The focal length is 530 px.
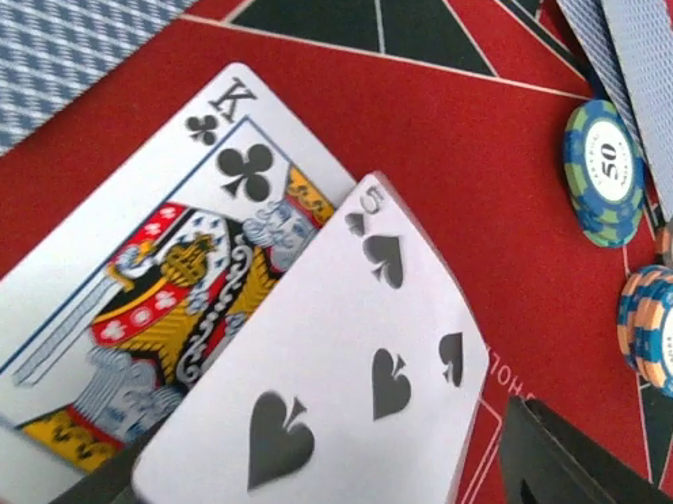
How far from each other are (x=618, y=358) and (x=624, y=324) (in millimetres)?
12

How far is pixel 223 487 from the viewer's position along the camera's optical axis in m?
0.073

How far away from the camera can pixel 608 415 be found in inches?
6.71

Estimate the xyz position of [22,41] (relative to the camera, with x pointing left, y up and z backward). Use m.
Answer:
(0.050, 0.034, -0.084)

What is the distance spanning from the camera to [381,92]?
12.8 cm

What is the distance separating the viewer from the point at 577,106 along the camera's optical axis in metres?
0.173

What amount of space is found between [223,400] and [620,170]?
0.486 ft

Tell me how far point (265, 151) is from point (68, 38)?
40 mm

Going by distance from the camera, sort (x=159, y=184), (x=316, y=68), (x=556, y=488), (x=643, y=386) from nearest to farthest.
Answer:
(x=556, y=488) < (x=159, y=184) < (x=316, y=68) < (x=643, y=386)

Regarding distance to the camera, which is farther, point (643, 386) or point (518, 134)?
point (643, 386)

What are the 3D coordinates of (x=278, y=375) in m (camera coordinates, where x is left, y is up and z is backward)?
(0.009, -0.020, -0.085)

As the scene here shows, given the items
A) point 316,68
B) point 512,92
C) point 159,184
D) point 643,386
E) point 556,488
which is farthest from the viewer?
point 643,386

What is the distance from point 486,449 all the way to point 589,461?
0.257 feet

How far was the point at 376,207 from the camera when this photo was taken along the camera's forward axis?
11.7 cm

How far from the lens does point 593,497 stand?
6.0 centimetres

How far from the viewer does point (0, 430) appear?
0.083 meters

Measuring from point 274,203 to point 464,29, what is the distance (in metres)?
0.080

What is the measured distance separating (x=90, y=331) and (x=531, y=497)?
3.02 inches

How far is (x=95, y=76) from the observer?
0.298 feet

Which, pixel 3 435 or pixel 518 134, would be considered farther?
pixel 518 134

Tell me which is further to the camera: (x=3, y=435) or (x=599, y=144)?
(x=599, y=144)

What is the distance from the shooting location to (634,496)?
0.058 metres

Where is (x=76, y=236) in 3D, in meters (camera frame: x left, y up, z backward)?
(0.044, 0.003, -0.090)
